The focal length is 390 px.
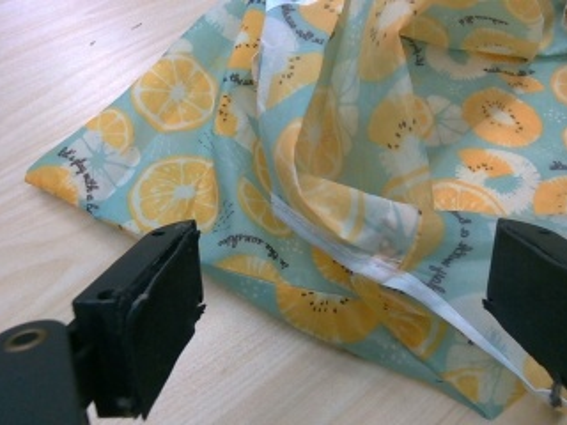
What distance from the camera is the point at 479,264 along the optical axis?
12.9 cm

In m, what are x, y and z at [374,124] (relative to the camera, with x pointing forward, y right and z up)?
(0.147, 0.035, 0.034)

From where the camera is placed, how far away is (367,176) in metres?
0.156

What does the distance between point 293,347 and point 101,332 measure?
0.407 ft

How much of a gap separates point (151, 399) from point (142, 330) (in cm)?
1.4

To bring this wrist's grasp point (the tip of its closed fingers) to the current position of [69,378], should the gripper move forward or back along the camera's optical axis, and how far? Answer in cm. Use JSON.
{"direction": "back", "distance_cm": 5.6}

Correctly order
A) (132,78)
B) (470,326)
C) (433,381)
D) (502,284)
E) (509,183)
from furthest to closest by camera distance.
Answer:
(132,78) → (509,183) → (433,381) → (470,326) → (502,284)

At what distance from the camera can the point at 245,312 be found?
187 mm

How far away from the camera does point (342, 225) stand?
5.02 inches

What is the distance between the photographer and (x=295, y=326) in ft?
0.599

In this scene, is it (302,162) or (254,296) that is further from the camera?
(254,296)

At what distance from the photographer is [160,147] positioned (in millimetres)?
224

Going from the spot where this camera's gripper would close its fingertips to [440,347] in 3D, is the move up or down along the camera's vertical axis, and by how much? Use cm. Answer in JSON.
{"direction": "down", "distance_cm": 4.9}

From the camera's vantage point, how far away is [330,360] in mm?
175

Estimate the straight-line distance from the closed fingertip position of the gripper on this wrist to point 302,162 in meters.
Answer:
0.042

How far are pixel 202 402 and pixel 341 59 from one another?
0.525ft

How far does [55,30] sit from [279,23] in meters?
0.208

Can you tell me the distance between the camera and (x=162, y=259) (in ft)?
0.268

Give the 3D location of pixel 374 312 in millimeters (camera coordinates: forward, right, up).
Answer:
(165, 40, -44)

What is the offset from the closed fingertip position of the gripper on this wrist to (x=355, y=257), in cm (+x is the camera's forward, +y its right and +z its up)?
(1.8, 0.6, -0.8)

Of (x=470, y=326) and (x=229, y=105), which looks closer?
(x=470, y=326)

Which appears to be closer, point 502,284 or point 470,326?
point 502,284

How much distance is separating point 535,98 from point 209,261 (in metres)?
0.236

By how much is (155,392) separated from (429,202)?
4.43 inches

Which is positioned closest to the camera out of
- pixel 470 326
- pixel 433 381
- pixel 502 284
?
pixel 502 284

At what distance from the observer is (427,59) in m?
0.265

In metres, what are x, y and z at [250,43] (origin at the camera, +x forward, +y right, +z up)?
(0.220, -0.018, 0.096)
